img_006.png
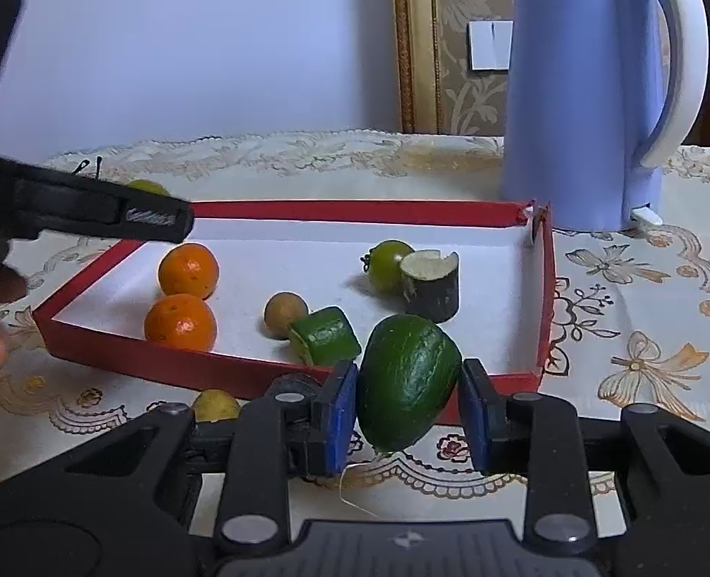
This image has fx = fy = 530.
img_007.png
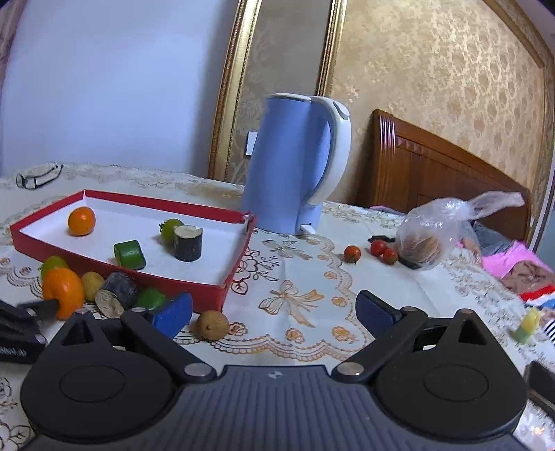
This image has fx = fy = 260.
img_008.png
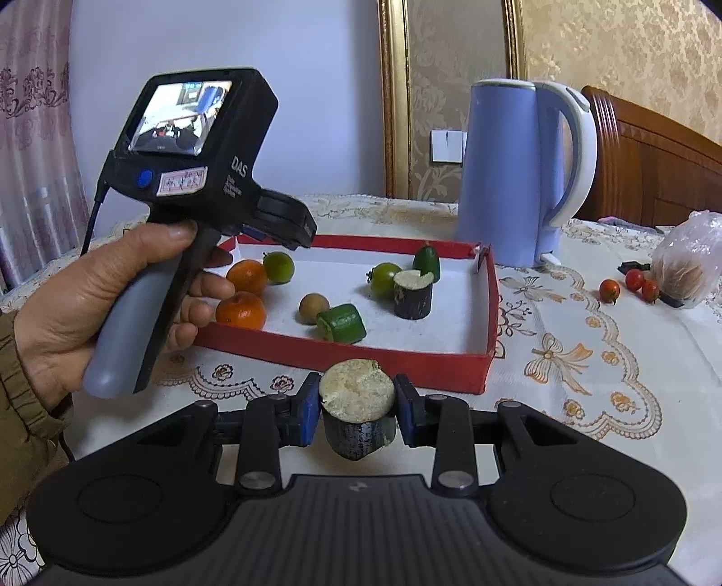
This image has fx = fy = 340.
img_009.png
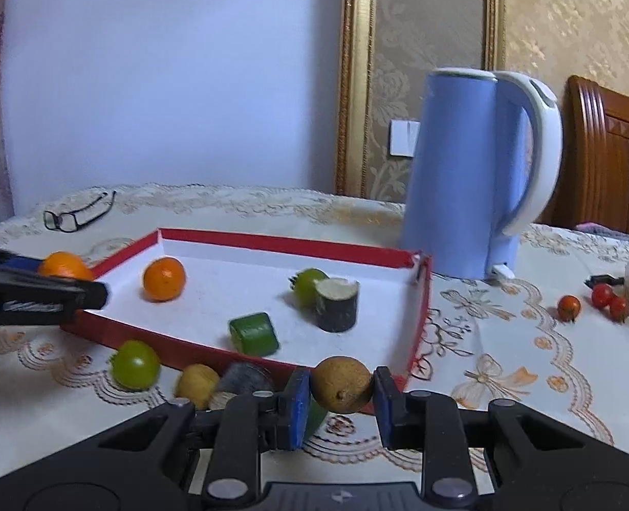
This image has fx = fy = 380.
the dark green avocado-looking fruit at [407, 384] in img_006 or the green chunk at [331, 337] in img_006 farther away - The green chunk.
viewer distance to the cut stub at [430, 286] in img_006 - 301 mm.
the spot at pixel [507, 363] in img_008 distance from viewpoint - 239 mm.
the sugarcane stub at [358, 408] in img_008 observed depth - 121 mm.
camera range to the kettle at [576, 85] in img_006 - 354 mm.
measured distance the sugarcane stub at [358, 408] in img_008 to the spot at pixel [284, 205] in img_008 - 123 mm.
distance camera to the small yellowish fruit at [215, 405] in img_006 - 230 mm.
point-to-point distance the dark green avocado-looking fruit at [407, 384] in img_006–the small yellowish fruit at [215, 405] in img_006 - 126 mm.
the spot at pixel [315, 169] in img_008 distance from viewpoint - 977 mm.
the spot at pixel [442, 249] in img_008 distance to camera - 362 mm.
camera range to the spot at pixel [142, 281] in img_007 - 205 mm.
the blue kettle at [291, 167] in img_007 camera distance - 398 mm.
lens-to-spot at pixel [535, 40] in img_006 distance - 363 mm.
